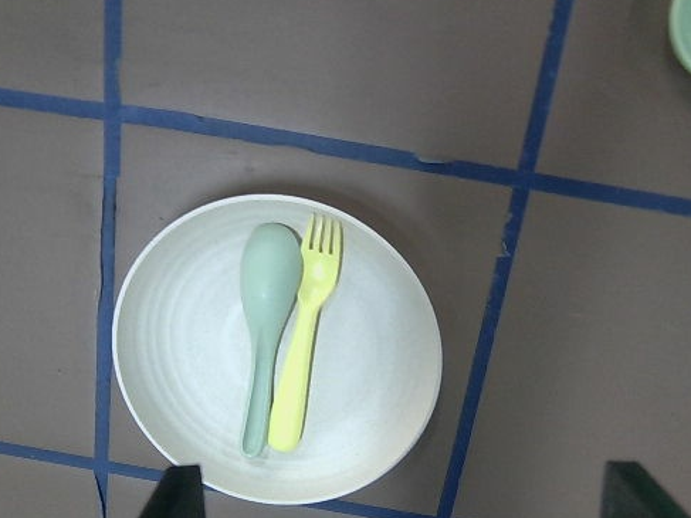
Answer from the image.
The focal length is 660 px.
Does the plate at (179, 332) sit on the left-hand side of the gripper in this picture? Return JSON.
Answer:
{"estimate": true}
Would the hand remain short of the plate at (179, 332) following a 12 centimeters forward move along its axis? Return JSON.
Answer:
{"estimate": true}
